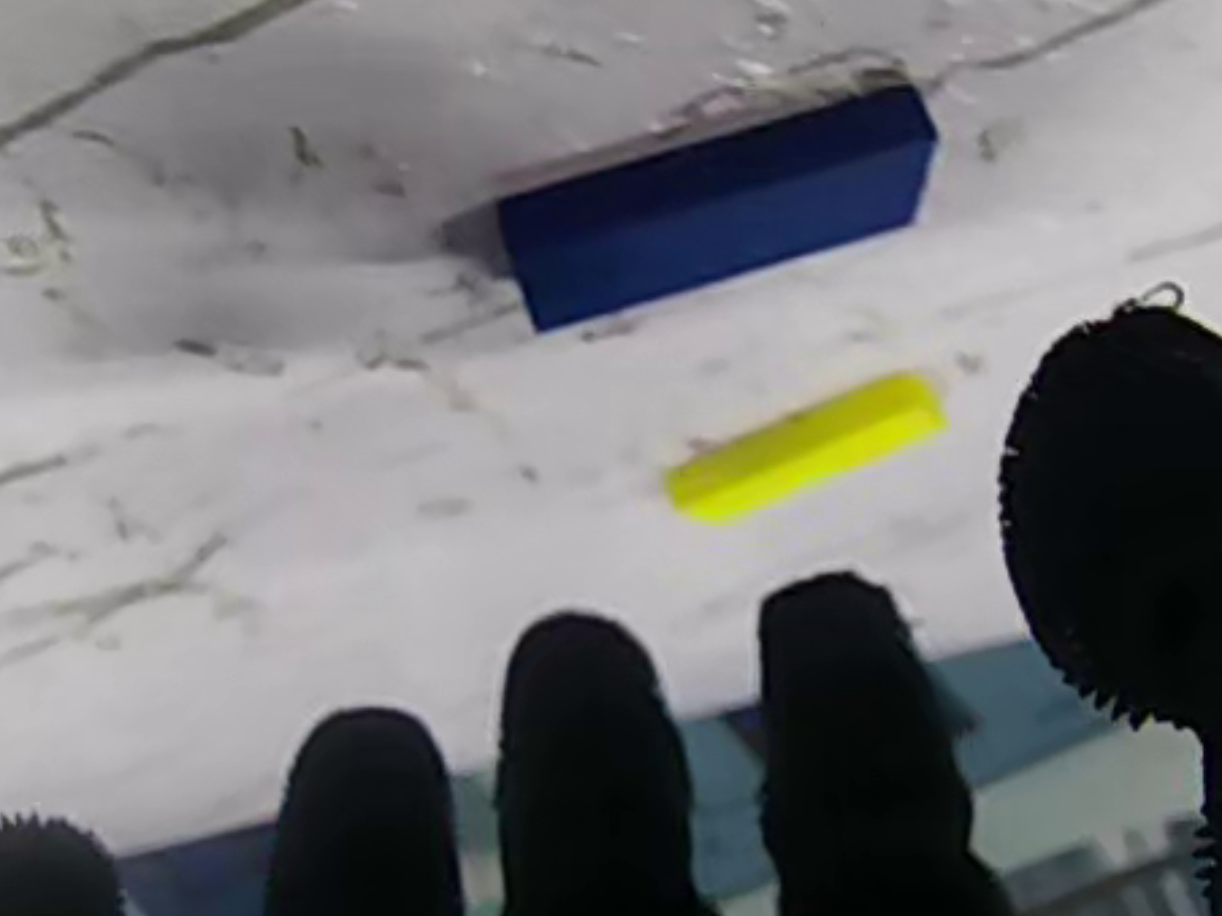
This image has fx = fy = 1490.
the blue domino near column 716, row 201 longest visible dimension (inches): 2
